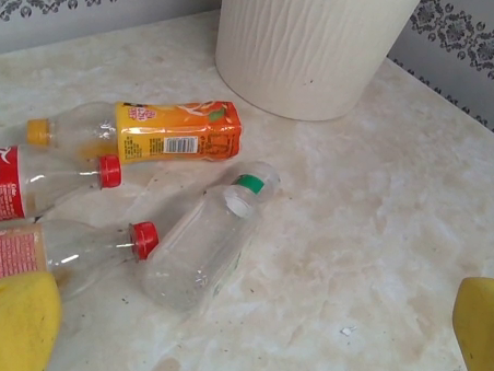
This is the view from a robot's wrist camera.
Prompt: Which half, bottom or top, does the red cap at (109, 163) occupy after the frame is given a three-quarter turn anticlockwise?
Response: top

Prompt: Is the pixel column number of the red cap at (109, 163) lower than that of the image's centre column?
Response: yes

